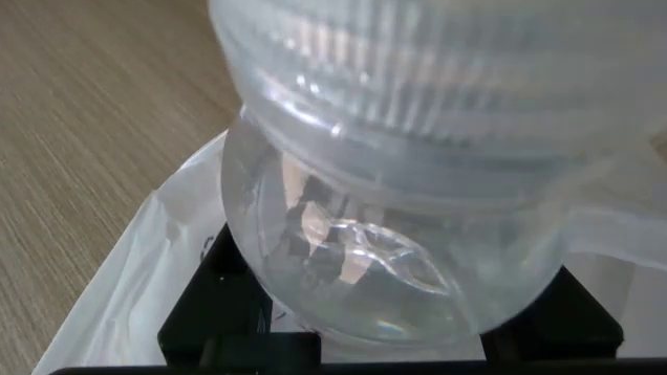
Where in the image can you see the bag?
(134, 282)

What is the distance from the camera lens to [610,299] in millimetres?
198

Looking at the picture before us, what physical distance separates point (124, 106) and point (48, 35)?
0.107 m

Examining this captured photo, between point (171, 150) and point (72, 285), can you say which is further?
point (171, 150)

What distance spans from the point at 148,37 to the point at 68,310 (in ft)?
0.694

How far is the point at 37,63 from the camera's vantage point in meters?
0.254

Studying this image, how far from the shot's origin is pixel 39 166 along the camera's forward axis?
0.213 m

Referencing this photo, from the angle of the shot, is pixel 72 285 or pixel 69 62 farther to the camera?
pixel 69 62

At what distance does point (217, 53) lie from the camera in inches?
10.58

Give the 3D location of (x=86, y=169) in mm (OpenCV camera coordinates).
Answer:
(-156, -12, 213)

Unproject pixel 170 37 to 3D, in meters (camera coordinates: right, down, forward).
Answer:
(-0.133, -0.123, 0.275)

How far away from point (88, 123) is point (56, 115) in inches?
0.96

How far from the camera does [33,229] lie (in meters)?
0.193

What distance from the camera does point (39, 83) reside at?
9.65 inches

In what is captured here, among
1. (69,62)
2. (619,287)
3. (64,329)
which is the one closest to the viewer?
(64,329)

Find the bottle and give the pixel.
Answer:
(407,208)

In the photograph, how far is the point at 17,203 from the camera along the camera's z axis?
0.657 ft

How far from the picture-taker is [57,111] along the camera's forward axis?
23.4 cm
